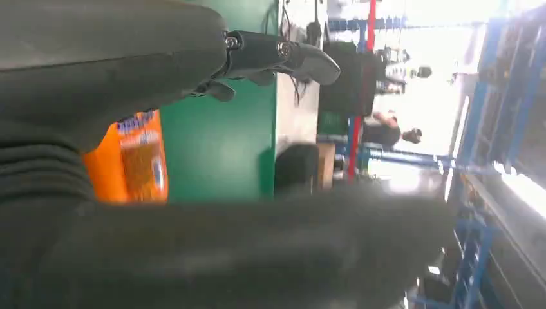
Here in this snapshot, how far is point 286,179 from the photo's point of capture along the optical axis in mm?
981

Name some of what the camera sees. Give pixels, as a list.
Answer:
- orange bottle (132,158)
